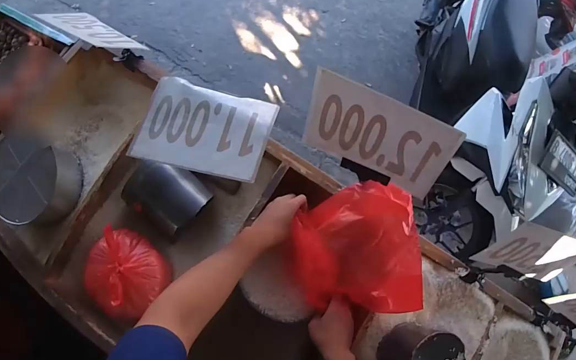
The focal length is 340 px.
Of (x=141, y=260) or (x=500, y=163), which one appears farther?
(x=500, y=163)

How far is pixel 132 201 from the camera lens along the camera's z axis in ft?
1.989

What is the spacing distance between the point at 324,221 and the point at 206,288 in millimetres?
274

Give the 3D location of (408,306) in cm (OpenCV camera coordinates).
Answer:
(21.9, 23.3, 56.0)

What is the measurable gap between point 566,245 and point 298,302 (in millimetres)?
506

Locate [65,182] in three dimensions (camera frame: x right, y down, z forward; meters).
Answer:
(-0.512, -0.001, 0.650)

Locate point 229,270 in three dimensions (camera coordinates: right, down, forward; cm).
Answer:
(-8.2, 12.2, 44.6)

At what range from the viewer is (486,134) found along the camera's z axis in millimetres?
952

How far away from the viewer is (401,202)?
560 mm

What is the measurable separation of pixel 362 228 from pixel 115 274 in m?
0.453

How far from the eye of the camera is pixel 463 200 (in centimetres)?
117.8

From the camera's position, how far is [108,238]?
1.841 ft

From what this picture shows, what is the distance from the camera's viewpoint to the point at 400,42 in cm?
183.1

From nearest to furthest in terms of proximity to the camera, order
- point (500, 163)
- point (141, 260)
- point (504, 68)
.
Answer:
point (141, 260), point (500, 163), point (504, 68)

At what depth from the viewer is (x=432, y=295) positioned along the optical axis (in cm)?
63.9

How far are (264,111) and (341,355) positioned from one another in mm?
420

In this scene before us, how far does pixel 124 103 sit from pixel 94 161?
0.513ft

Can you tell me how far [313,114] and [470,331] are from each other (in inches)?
22.66

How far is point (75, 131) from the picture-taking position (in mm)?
685

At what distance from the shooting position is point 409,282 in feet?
1.818

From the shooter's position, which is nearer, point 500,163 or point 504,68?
point 500,163

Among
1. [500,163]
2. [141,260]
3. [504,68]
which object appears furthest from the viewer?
[504,68]
